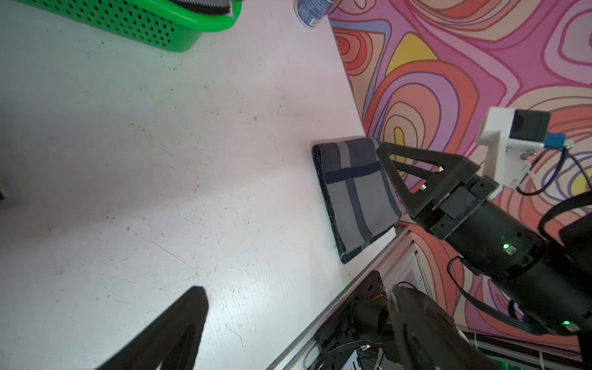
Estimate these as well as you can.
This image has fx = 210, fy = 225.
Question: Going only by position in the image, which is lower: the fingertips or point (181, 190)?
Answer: the fingertips

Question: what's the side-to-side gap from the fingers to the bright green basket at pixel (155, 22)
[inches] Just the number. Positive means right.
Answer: -6

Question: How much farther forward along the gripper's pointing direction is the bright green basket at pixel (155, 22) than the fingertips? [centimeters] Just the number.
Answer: 20

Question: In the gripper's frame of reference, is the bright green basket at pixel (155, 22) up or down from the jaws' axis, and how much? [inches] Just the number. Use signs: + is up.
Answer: 5

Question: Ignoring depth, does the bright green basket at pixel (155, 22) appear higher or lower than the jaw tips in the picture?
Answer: higher

